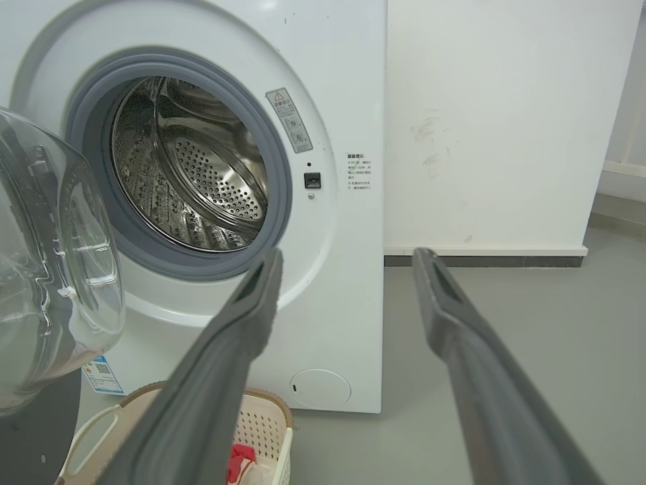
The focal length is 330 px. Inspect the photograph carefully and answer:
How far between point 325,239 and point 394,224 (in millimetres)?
617

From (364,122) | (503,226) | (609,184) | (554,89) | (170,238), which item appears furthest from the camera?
(609,184)

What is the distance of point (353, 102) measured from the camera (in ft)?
1.277

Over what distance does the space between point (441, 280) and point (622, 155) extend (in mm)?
1668

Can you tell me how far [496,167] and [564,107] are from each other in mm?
229

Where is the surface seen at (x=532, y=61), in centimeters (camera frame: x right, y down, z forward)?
(54.8, -47.4, 82.3)

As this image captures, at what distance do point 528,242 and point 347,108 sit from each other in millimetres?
923

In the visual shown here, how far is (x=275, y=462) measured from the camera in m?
0.561

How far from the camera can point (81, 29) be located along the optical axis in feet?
1.356

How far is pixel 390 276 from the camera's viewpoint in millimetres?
1099

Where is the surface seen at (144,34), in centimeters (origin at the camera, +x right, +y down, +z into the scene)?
(-21.7, -25.3, 40.6)

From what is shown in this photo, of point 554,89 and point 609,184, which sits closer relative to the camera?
point 554,89

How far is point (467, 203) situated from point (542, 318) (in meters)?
0.388

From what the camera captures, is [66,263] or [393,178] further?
[393,178]

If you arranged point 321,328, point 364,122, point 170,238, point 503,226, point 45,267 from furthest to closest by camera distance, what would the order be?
1. point 503,226
2. point 170,238
3. point 321,328
4. point 364,122
5. point 45,267

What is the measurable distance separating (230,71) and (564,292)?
3.476ft

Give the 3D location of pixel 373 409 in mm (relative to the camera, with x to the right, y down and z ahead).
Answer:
(96, 321, 634)

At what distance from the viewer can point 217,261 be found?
0.566 meters

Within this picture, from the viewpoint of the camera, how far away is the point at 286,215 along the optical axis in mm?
494

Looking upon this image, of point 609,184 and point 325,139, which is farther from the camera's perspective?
point 609,184

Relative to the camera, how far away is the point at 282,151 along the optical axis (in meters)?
0.451

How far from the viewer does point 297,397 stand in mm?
641

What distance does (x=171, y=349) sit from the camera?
2.050 feet
